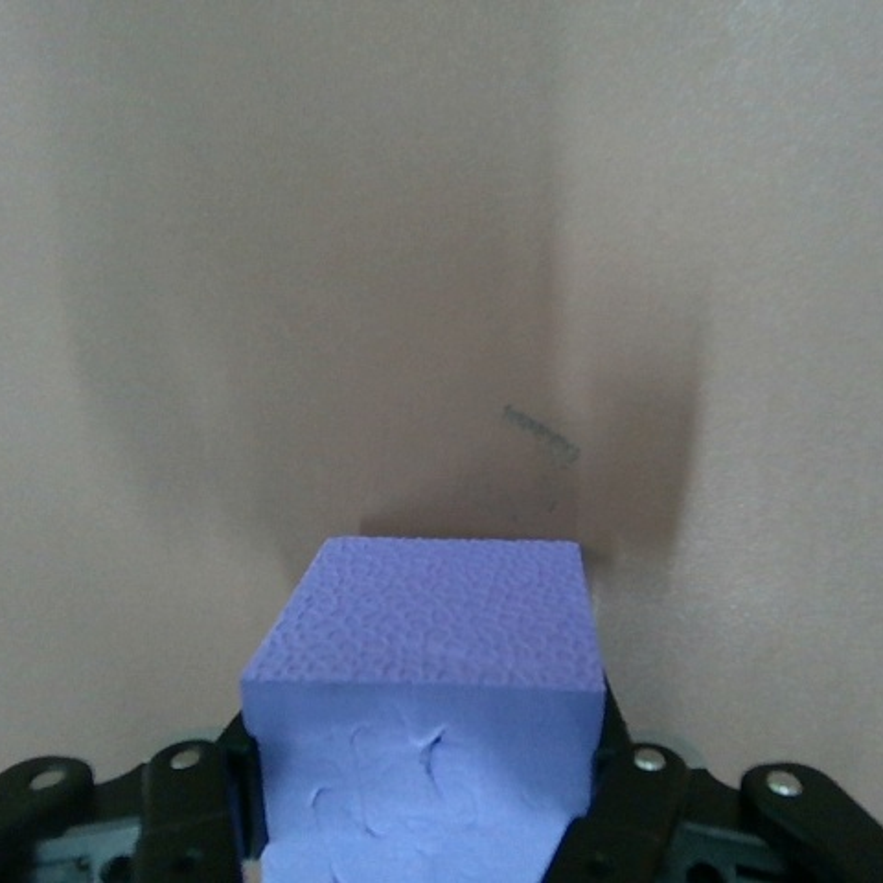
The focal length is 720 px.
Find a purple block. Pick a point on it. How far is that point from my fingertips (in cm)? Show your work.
Where the fingertips would meet: pixel (439, 719), depth ≈ 16.4 cm
Purple block: pixel (424, 688), depth ≈ 11.2 cm
Forward = object depth − fingertip depth = 11.2 − 16.4 = -5.2 cm
Right of the fingertips ≈ 0.1 cm
Down from the fingertips ≈ -2.5 cm
Straight-line distance = √(forward² + right² + down²) = √((-5.2)² + 0.1² + (-2.5)²) = 5.8 cm
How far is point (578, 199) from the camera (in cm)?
15.1
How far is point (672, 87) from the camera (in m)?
0.14
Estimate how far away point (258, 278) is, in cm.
16.4
